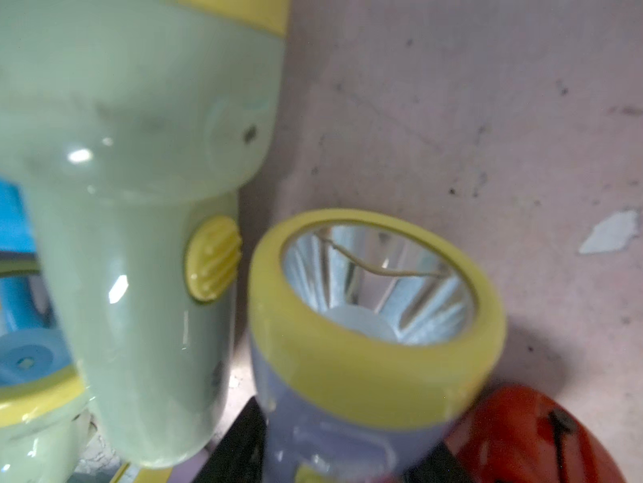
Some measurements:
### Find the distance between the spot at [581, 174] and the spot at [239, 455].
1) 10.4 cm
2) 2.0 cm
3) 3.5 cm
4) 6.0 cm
1

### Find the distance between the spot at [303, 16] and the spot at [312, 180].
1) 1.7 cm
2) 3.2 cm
2

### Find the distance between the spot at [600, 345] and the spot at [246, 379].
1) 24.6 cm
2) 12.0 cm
2

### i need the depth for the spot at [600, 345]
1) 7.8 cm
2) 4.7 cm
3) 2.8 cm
1

